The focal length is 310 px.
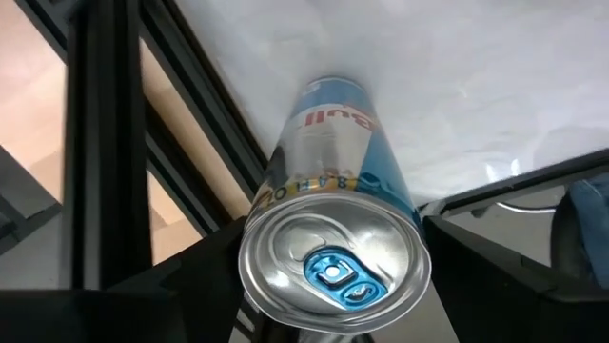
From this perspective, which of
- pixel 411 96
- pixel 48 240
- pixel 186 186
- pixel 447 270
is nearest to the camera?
pixel 447 270

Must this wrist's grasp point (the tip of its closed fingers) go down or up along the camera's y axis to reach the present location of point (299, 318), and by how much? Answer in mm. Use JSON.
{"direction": "down", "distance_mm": 23}

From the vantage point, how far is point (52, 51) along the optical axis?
0.204 meters

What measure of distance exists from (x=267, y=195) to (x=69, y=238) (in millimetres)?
68

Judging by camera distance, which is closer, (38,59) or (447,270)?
(447,270)

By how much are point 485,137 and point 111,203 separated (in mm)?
217

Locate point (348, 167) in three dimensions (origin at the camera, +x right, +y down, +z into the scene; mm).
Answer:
(12, -2, 89)

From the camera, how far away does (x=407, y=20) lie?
175 mm

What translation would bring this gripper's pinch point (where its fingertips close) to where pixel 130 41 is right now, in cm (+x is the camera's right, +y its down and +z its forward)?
(-8.8, -7.8, 2.5)

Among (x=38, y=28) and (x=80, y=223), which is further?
(x=38, y=28)

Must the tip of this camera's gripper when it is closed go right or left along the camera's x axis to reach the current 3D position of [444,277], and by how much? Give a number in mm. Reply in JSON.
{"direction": "right", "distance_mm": 30}

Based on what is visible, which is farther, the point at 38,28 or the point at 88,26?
the point at 38,28

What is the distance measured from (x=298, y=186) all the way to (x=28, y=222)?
1804 mm

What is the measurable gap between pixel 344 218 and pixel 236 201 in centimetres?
17.6

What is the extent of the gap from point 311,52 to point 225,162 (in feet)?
0.312

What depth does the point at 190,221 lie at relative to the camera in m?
0.238

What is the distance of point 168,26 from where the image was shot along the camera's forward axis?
178 millimetres

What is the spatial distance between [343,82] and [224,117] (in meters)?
0.082

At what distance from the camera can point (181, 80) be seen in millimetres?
193

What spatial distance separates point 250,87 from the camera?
205mm

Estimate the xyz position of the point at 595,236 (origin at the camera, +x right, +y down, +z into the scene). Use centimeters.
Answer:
(40.6, 8.8, 42.9)

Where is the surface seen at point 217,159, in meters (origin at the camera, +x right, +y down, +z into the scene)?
(-0.066, -0.011, 0.226)

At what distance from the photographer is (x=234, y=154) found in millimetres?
219

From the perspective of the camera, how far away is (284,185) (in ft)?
0.288

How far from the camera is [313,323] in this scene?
0.090 m

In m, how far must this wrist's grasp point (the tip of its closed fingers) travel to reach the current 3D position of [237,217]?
0.158

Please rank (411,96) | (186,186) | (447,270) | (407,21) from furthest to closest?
1. (186,186)
2. (411,96)
3. (407,21)
4. (447,270)
